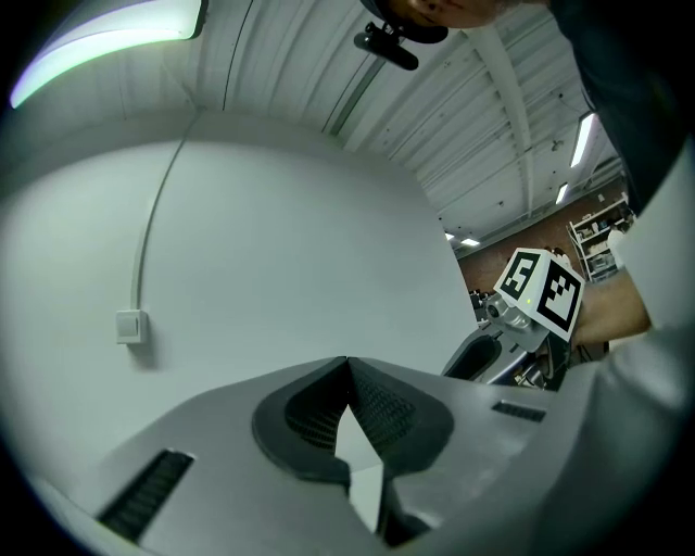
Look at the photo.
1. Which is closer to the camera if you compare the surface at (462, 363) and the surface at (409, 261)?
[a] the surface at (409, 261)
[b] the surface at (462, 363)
b
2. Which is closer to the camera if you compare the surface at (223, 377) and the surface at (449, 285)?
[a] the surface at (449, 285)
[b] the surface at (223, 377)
b
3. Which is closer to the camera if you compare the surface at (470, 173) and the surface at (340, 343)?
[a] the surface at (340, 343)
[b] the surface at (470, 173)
a
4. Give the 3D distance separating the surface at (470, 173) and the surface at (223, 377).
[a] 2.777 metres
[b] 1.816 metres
a
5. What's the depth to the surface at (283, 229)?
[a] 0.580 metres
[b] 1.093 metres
a
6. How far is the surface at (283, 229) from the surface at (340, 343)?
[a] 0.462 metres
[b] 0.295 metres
a
